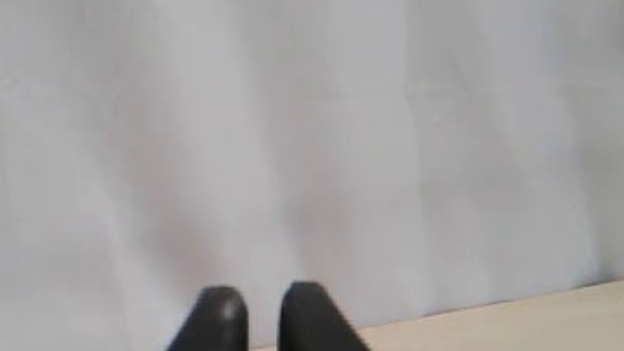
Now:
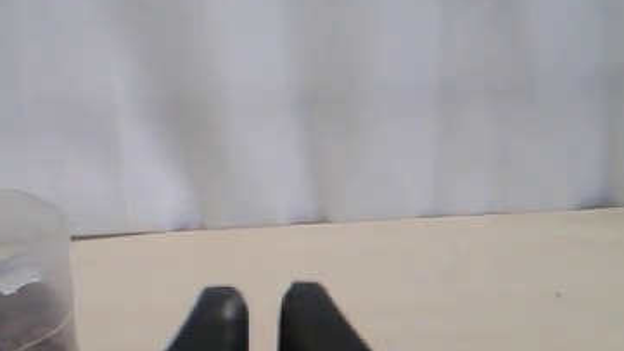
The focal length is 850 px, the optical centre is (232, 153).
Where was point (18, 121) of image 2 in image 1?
[15, 274]
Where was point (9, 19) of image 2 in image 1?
out of view
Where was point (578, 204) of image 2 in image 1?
[576, 283]
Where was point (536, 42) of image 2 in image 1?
[507, 131]
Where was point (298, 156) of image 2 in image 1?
[294, 271]
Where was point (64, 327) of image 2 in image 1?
out of view
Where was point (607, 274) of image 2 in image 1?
out of view
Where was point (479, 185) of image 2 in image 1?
[477, 277]
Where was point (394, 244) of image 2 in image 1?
[402, 347]
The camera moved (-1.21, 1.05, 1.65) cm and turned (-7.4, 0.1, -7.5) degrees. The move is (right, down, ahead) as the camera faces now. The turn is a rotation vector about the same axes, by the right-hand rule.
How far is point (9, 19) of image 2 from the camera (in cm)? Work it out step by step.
In image 1: out of view, so can't triangulate
Estimated depth ~ 68.0 cm
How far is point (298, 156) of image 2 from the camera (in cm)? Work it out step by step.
In image 1: (294, 271)
Lens distortion: small
With the camera's turn undone = (294, 271) rotated by (7.4, -0.1, 7.5) degrees = (283, 168)
Shift in x = 283 - 298 = -15 px
Pixels from centre = 283 - 232 = 51 px
Depth = (focal length * move right - pixels from centre * move ahead) / shift = (850 * (-1.21) - 51 * 1.65) / (-15) = (-1028.5 - 84.15) / (-15) = -1112.65 / (-15) = 74.2 cm
